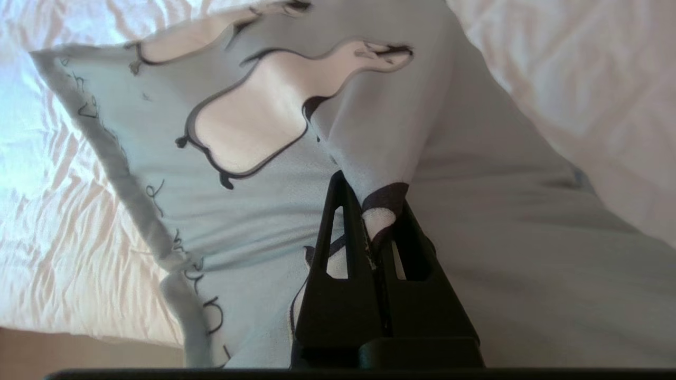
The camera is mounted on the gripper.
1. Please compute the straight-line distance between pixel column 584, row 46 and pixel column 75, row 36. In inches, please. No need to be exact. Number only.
44
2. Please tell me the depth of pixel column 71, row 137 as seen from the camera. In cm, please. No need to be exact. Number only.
79
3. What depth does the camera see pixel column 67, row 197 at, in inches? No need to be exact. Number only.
29
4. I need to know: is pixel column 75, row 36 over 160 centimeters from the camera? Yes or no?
no
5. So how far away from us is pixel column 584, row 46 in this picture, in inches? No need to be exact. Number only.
17
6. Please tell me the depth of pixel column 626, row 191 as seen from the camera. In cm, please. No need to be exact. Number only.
37
